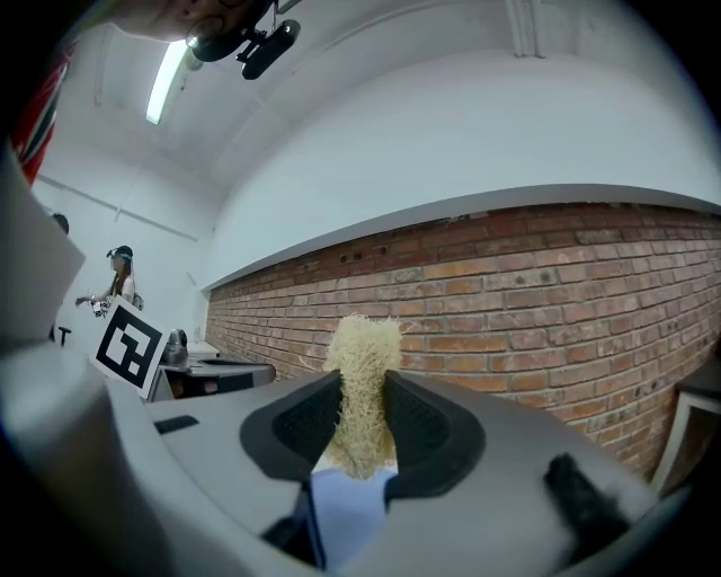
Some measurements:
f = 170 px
Input: Depth-wise, the sponge at (363, 389) or the point at (463, 192): which comes first? Reply in plain English.
Output: The sponge at (363, 389) is closer.
Input: How distant is the sponge at (363, 389) from the point at (392, 348)? Reply in plain English.
Output: I'd say 0.033 m.
Input: Is the point at (354, 225) farther from the camera than the point at (392, 348)? (Y/N)
Output: Y
Input: What depth does the camera see the point at (337, 416) at? Reply in plain English.
Output: Approximately 0.100 m.
Input: Report the depth value at the point at (250, 245). Reply in plain English.
Output: It's about 1.046 m away.
Input: Report the point-to-point distance between the point at (353, 236) and the point at (354, 225). Reply in plain English.
Output: 0.070 m
Input: How far does the point at (377, 394) lie from the point of view of this shot? Reply in plain English.
Output: Around 0.103 m.
Input: What's the distance to the point at (353, 236) from the camera position? Reply in plain English.
Output: It's about 0.666 m away.
